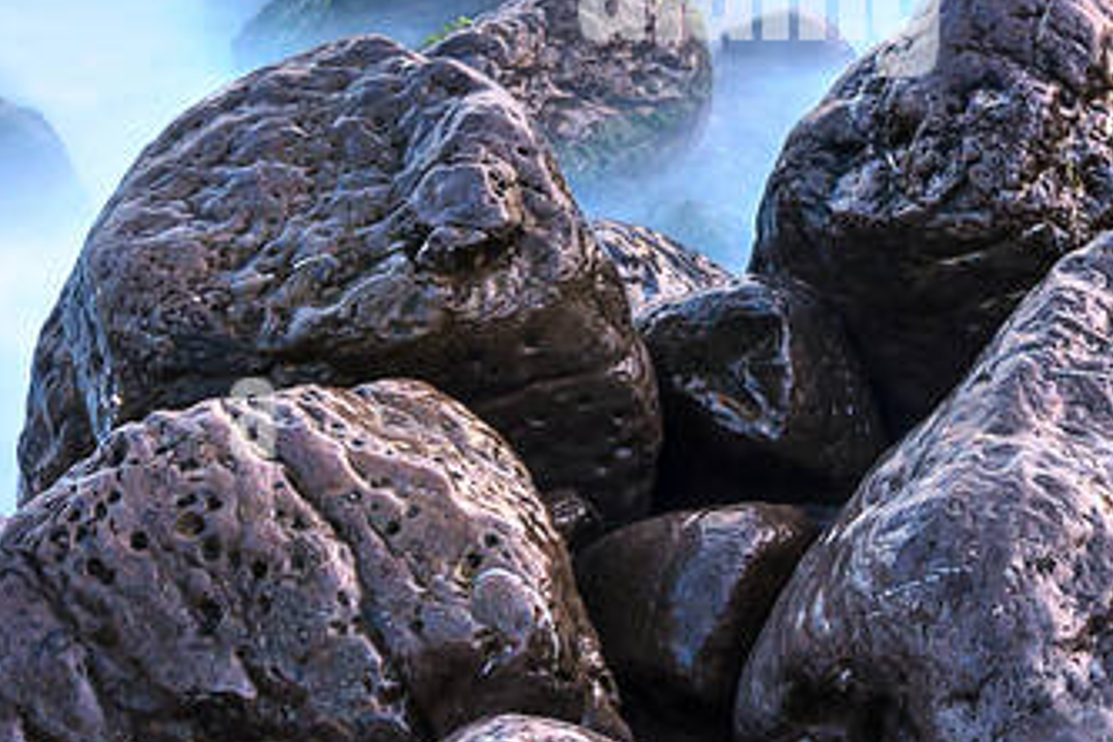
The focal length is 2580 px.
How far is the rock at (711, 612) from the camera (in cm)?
335.7
